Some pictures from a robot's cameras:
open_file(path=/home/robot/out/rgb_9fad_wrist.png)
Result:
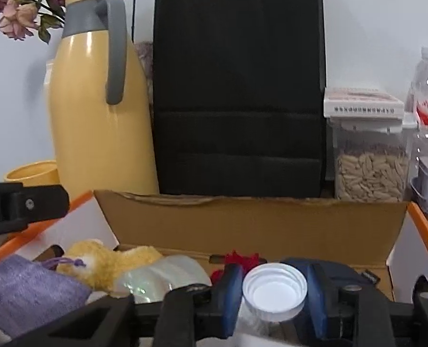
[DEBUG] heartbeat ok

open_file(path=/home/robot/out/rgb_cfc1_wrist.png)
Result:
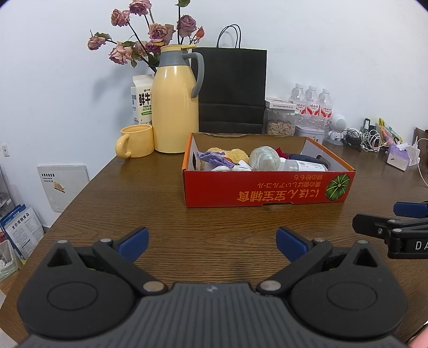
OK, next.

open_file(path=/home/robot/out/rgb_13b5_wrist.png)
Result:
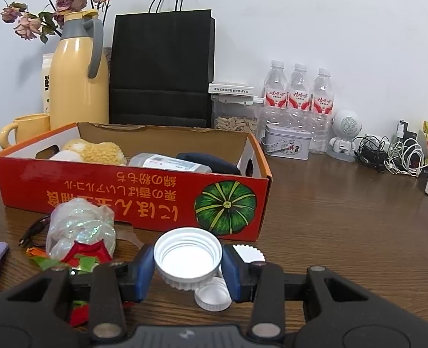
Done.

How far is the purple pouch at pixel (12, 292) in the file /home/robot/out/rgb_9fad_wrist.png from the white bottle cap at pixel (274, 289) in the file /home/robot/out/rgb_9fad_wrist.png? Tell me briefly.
~6.9 inches
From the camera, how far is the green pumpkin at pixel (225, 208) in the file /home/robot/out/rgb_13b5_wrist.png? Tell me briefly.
Around 10.1 inches.
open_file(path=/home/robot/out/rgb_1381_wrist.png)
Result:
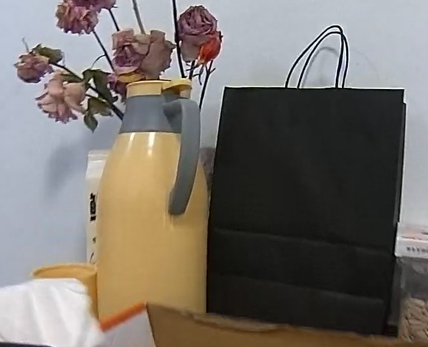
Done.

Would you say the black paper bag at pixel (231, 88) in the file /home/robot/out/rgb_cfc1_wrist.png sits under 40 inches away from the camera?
yes
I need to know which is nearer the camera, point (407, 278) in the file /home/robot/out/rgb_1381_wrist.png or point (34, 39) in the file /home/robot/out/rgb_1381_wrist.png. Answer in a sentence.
That would be point (407, 278) in the file /home/robot/out/rgb_1381_wrist.png.
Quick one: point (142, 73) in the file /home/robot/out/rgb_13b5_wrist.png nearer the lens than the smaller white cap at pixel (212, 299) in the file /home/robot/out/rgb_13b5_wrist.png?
no
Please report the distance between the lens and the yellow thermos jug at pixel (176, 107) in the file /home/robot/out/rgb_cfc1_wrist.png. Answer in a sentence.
The yellow thermos jug at pixel (176, 107) in the file /home/robot/out/rgb_cfc1_wrist.png sits about 19.9 inches away.
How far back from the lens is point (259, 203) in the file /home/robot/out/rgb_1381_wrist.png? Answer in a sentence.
That's 23.7 inches.
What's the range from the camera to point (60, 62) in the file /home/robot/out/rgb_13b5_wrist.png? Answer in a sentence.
The depth is 18.4 inches.
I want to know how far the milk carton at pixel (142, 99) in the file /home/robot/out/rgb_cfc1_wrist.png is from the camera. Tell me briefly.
Around 22.2 inches.
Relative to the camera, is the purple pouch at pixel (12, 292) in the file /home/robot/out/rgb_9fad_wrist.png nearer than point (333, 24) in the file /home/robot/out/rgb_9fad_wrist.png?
yes
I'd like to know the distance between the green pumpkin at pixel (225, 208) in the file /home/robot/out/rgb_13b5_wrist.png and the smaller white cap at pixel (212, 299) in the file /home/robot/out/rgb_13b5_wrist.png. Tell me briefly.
Just about 3.8 inches.
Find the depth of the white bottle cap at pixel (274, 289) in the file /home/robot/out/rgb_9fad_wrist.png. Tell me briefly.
4.7 inches from the camera.
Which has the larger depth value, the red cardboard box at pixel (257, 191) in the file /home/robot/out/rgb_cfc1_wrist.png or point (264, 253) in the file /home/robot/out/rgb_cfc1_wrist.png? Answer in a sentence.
The red cardboard box at pixel (257, 191) in the file /home/robot/out/rgb_cfc1_wrist.png, it's more distant.
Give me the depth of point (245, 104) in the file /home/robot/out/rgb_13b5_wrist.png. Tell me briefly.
22.5 inches.
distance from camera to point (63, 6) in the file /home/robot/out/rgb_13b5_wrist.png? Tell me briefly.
18.3 inches, roughly.
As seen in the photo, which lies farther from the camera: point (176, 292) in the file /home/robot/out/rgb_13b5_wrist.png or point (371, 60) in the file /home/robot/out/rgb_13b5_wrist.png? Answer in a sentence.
Point (371, 60) in the file /home/robot/out/rgb_13b5_wrist.png is further.
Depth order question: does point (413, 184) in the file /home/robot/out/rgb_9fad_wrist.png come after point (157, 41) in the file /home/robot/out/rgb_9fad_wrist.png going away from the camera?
no
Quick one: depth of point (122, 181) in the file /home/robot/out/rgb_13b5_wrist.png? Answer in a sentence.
The camera is 9.9 inches from point (122, 181) in the file /home/robot/out/rgb_13b5_wrist.png.
